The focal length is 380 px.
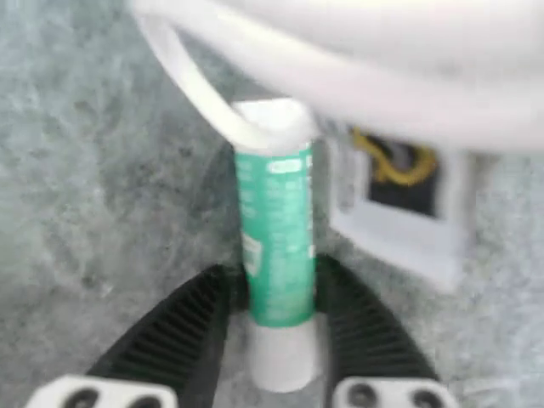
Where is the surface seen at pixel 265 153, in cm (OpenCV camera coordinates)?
(-0.4, -1.4, 10.5)

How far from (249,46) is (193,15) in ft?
0.05

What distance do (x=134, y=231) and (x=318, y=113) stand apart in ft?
0.21

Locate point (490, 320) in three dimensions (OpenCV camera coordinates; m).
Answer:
(0.074, 0.041, 0.135)

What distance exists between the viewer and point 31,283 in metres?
0.12

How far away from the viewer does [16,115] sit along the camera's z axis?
103 millimetres

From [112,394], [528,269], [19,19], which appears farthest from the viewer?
[528,269]

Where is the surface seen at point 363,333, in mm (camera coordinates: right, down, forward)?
(20, 31, 93)

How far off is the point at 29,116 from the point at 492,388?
0.18 meters

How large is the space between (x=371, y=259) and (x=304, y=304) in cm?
3.0

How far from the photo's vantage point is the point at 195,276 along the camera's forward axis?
0.385 ft

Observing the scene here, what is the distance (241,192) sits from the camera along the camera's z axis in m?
0.11

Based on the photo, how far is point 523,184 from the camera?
0.12 meters

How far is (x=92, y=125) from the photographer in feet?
0.35

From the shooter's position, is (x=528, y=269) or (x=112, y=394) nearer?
(x=112, y=394)

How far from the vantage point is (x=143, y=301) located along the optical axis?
0.12 m

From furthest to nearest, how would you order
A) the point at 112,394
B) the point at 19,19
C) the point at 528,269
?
the point at 528,269
the point at 19,19
the point at 112,394

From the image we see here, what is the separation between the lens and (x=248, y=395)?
134 mm

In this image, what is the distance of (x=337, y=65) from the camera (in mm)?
105

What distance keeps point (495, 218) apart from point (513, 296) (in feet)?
0.10
